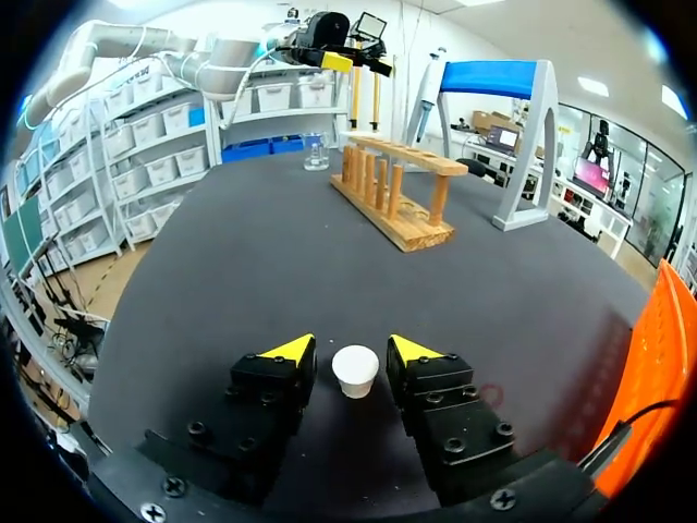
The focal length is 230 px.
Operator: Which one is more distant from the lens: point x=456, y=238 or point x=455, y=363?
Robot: point x=456, y=238
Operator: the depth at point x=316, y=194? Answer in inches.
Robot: 14.0 inches
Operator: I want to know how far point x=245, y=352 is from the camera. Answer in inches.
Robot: 5.0 inches
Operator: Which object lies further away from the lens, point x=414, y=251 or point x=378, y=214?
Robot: point x=378, y=214
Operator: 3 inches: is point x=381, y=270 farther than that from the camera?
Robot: yes
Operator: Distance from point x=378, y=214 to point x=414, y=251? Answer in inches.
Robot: 2.6 inches
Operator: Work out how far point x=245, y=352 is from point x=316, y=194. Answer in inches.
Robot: 11.0 inches
